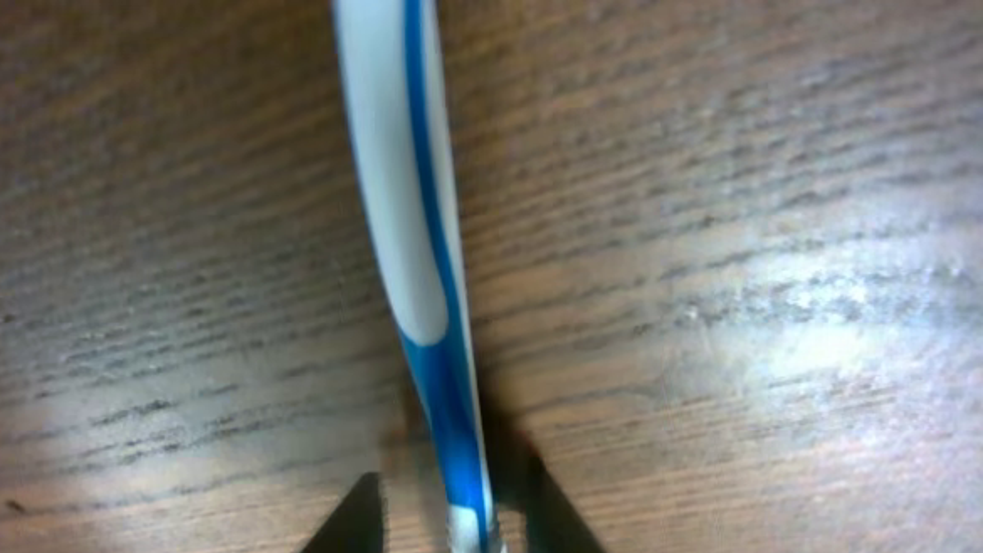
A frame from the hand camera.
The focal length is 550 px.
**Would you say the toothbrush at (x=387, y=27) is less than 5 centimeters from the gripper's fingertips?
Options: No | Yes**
No

